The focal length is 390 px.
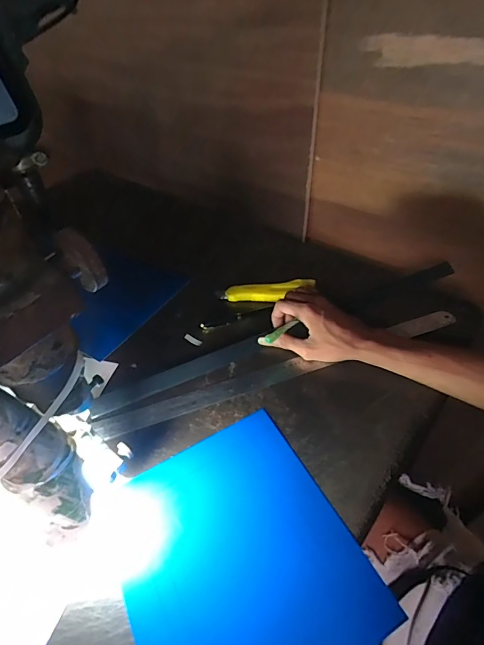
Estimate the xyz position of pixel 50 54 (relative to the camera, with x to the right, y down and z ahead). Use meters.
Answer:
(-0.601, -0.842, 1.230)

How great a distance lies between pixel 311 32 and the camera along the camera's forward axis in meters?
0.740

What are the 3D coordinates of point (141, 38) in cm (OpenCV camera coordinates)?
(-26.2, -74.1, 102.3)

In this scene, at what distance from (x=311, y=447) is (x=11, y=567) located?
32.4cm

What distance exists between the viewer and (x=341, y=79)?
77.0 centimetres

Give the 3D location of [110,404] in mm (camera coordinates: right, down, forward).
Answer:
(-171, 107, 507)

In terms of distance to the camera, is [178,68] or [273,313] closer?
[273,313]

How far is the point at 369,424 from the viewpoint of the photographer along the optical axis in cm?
45.5

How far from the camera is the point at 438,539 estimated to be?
50.0cm

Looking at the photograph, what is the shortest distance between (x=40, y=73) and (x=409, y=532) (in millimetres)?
1608

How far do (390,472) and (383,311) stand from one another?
0.249 m

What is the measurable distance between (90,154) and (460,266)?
1.367 meters

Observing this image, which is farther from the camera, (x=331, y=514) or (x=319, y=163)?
(x=319, y=163)

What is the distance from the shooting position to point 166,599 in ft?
1.148

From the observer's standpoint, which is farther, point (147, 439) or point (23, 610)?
point (147, 439)

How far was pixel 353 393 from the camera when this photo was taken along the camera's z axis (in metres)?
0.488

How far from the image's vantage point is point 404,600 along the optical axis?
449 millimetres

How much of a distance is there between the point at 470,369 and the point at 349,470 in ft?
0.589

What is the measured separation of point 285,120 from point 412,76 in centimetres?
27.7

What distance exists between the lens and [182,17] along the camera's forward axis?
0.893 meters

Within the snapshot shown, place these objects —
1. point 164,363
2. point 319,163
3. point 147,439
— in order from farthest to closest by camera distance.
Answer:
point 319,163 → point 164,363 → point 147,439

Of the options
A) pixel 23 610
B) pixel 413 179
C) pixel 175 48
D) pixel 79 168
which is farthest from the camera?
pixel 79 168

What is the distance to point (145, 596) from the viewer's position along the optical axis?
1.165ft
